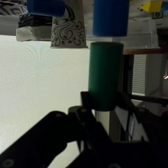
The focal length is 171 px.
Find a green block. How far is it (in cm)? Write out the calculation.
Pixel: (105, 74)
Edge pixels: (102, 111), (107, 42)
Size in the image = √((107 - 102)² + (111 - 42)²) = 69 px
Actual size ≈ 6.0 cm
Distance = focal length × actual size / size in the image = 171 × 6.0 / 69 = 14.9 cm
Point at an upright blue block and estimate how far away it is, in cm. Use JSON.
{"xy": [111, 18], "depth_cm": 13.3}
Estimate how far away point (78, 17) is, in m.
0.36
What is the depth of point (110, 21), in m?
0.13
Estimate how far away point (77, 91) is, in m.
1.07
